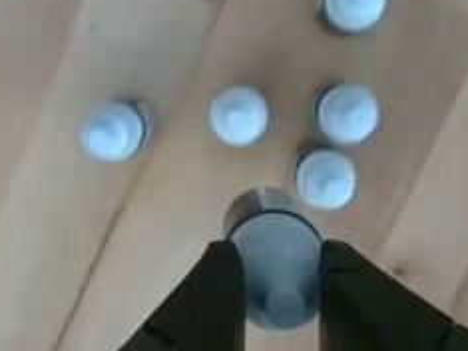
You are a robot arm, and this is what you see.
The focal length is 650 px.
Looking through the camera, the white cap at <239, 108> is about 19.0 cm away.
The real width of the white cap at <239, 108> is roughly 1.7 cm.
